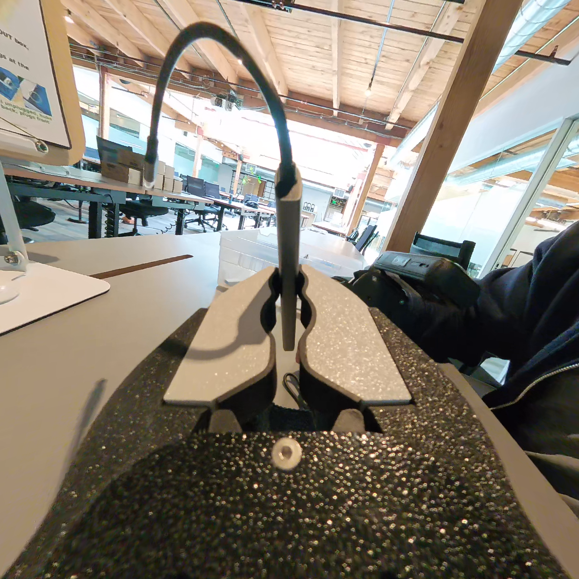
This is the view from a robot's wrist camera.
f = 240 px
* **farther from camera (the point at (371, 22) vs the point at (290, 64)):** the point at (290, 64)
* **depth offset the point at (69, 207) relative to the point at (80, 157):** 3.51 m
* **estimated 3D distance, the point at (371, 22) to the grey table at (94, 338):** 3.88 m
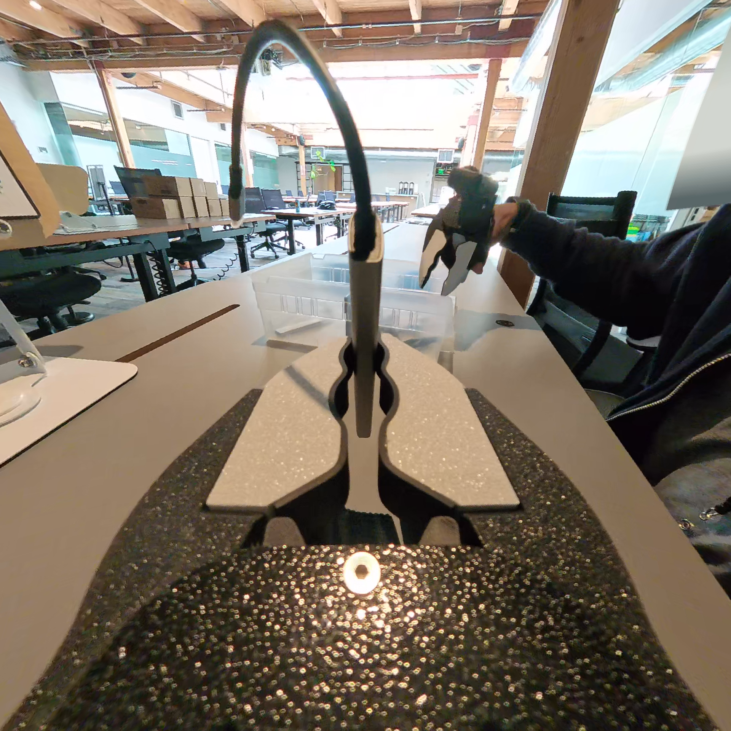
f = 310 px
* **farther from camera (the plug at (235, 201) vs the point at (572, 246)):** the point at (572, 246)
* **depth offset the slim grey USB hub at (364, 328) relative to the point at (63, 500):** -0.12 m
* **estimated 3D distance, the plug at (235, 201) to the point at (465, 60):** 6.74 m
